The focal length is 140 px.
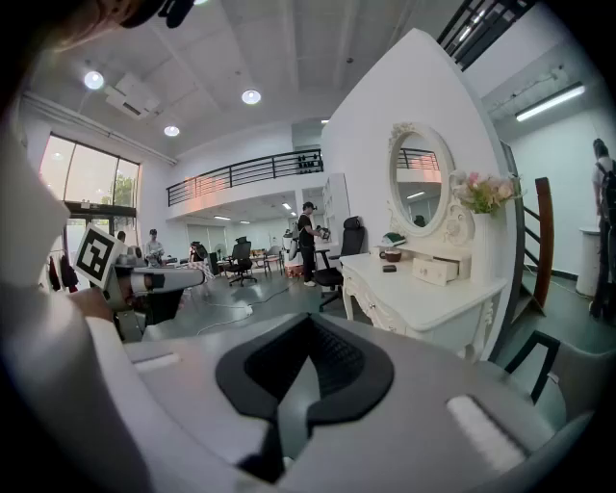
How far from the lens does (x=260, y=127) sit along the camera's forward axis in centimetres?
360.1

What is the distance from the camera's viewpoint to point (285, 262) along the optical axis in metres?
3.33

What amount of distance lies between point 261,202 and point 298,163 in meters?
1.61

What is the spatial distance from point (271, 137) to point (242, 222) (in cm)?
326.0

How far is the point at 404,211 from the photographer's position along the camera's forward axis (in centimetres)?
89.8

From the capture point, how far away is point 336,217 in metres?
2.16

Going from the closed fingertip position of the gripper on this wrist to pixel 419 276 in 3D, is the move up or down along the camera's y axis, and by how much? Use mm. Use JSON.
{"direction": "down", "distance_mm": 85}

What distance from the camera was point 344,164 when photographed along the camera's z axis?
1977 millimetres

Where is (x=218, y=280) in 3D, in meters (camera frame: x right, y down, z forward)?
(-2.595, 1.067, 3.606)

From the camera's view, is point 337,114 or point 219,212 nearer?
point 337,114

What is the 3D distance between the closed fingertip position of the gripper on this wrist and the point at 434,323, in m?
0.34

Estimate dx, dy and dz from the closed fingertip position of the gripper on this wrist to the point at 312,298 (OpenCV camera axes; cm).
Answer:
(3.5, 81.9, 205.4)

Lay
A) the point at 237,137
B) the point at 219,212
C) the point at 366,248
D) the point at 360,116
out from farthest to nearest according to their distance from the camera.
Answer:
the point at 219,212 > the point at 237,137 > the point at 366,248 > the point at 360,116

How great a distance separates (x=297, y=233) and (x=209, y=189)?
3490mm

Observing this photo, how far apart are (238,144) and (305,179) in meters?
2.43

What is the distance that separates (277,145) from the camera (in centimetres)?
372.6

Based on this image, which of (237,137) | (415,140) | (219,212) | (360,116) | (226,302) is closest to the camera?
(415,140)

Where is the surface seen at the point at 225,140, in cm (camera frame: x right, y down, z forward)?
(-264.5, -320.1, 359.3)

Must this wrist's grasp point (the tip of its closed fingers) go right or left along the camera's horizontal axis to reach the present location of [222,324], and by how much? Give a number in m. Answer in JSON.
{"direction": "left", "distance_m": 1.138}

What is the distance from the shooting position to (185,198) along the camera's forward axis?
12.438ft

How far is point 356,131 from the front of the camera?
1308 millimetres

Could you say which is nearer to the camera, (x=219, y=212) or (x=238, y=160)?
(x=238, y=160)

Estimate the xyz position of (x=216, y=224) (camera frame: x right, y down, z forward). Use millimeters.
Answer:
(-3783, -716, 5203)

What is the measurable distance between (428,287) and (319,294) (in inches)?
79.25

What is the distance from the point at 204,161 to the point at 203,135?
0.82 metres

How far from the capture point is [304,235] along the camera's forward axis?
7.971ft

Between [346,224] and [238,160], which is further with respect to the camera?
[238,160]
